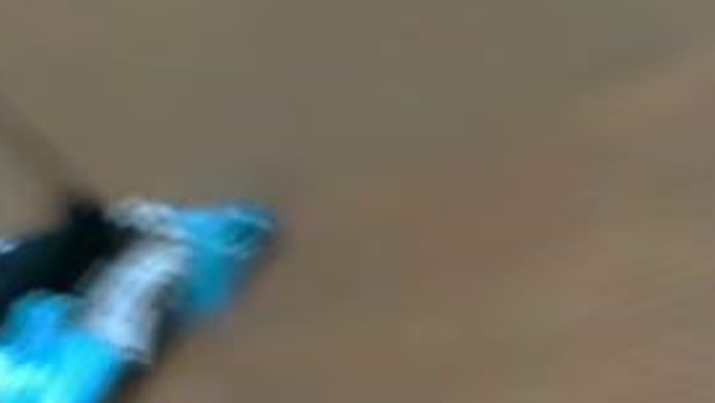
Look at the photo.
### Would you say the point at (588, 289) lies more than 40 inches from where the camera is?
A. Yes
B. No
B.

### depth of the point at (412, 235)
A. 25.1 inches
B. 39.2 inches
C. 16.1 inches
D. 61.3 inches
A.

### Check whether the distance from the camera to the point at (81, 175) is below 90 inches.
A. No
B. Yes
B.

### What's the camera depth reading for the point at (24, 271)?
A. 31.5 inches
B. 61.7 inches
C. 120.9 inches
D. 236.9 inches
A.

